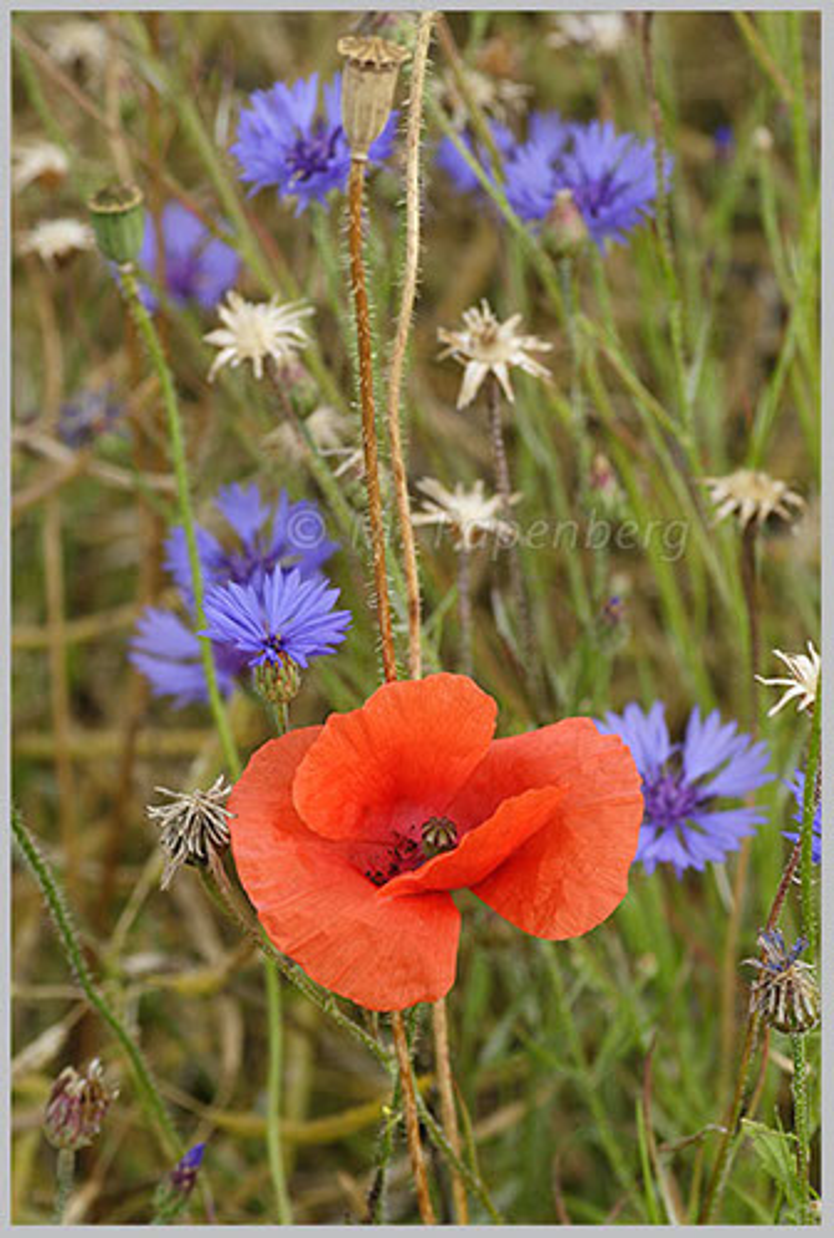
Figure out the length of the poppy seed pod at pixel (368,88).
2.0 centimetres
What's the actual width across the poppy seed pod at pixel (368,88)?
0.8 centimetres
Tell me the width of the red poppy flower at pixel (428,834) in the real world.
6.5 centimetres
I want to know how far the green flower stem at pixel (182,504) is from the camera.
43.5 centimetres
